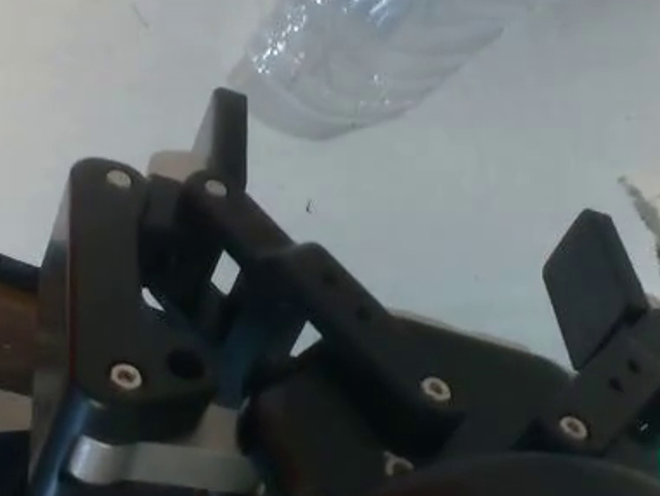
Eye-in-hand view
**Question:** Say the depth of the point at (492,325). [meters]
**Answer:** about 0.692 meters

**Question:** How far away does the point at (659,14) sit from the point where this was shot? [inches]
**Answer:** about 14.1 inches

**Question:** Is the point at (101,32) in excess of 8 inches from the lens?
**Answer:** yes

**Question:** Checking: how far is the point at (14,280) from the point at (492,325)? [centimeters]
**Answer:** about 42.1 centimeters

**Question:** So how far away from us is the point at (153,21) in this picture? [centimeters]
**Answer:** about 39.2 centimeters

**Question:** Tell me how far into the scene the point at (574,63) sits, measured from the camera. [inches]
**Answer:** about 15.3 inches

